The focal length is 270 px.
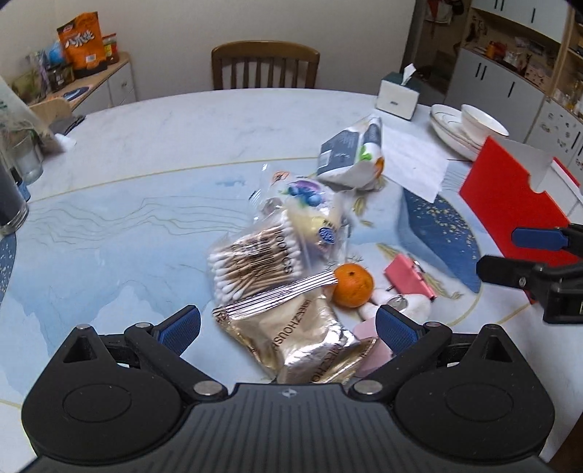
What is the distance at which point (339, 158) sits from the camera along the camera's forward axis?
0.311 metres

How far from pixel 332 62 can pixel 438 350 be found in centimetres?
134.5

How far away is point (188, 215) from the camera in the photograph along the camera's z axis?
280 mm

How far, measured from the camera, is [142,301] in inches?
8.29

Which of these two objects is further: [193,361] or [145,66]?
[145,66]

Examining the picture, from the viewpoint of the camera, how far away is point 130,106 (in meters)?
0.478

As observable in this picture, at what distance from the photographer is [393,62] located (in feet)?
3.603

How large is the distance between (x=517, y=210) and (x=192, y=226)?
39.0 cm

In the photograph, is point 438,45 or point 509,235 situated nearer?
point 509,235

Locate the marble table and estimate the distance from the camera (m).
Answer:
(175,120), 0.427 m

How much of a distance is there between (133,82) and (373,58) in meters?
1.132

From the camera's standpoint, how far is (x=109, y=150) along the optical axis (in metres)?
0.361

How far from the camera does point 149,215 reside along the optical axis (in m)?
0.276

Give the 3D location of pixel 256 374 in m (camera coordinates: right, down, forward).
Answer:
(-0.023, 0.097, 0.183)

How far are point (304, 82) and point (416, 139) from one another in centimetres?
81.0

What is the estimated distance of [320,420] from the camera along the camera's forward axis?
49mm

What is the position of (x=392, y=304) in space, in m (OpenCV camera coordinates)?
(0.082, 0.049, 0.200)

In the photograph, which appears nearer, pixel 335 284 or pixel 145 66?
pixel 335 284
